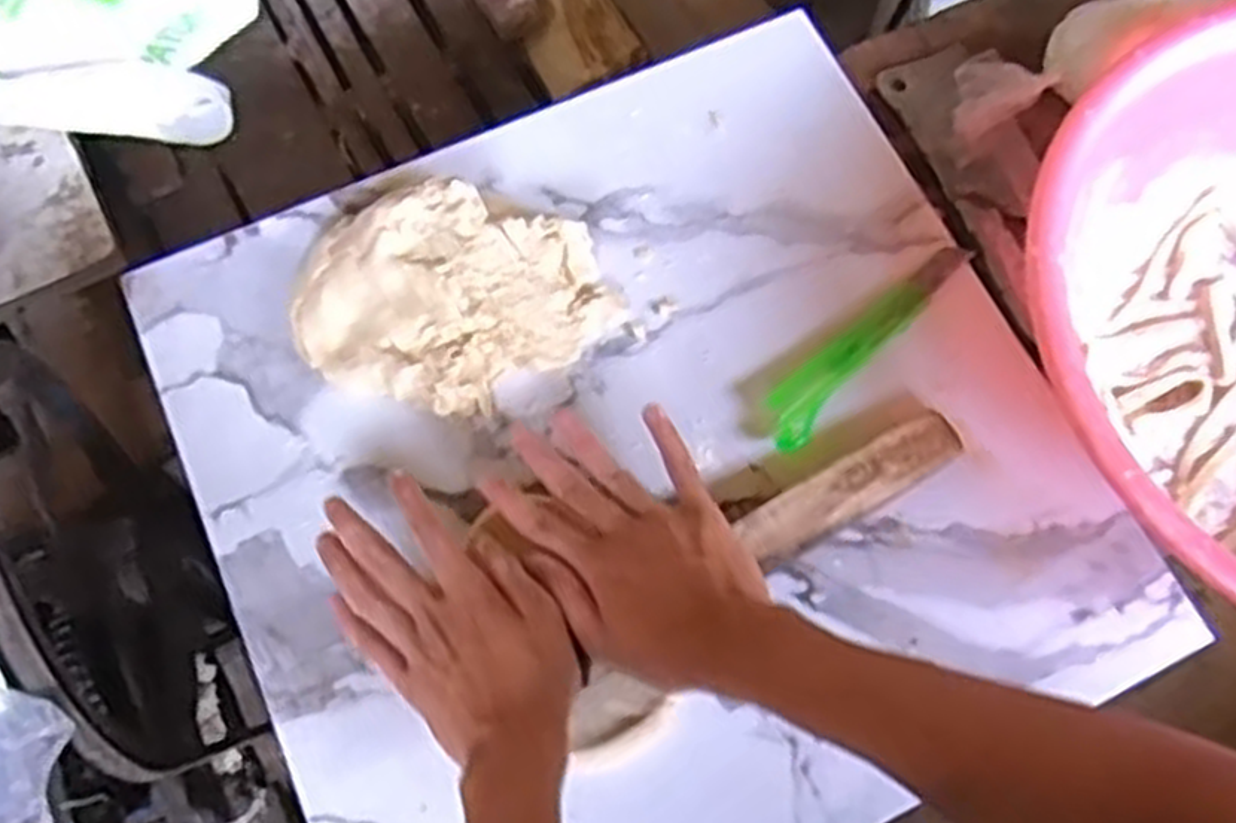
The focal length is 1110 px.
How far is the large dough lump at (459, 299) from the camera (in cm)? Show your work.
Endpoints: (290, 314), (631, 314)
True span ≈ 21.1 cm
Span in the image = 631 − 290 = 341 px
Distance = focal length × true span / span in the image = 1110 × 21.1 / 341 = 68.7 cm
